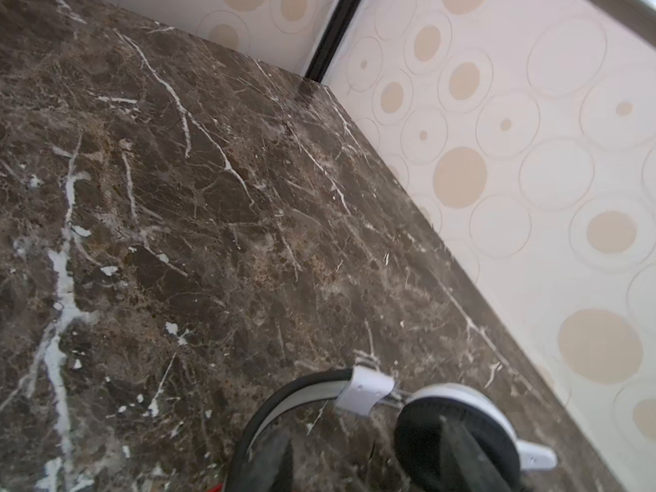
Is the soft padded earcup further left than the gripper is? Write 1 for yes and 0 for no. 0
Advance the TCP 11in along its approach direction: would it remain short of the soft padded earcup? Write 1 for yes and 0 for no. 0
